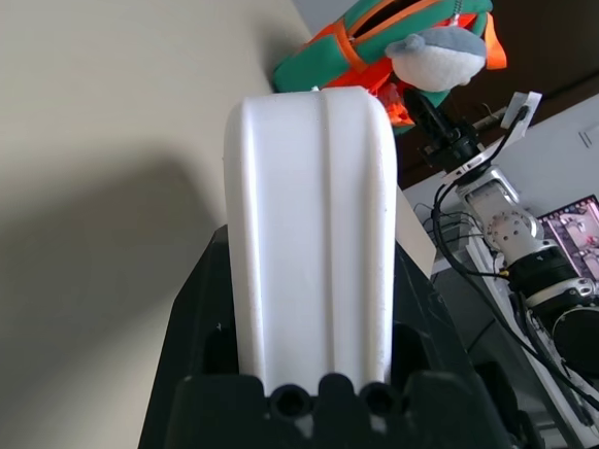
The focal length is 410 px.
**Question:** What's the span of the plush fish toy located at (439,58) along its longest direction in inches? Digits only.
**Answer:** 3.7

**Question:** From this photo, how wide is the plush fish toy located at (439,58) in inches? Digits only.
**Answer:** 2.6

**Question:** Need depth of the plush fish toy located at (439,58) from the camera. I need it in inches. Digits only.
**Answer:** 16.1

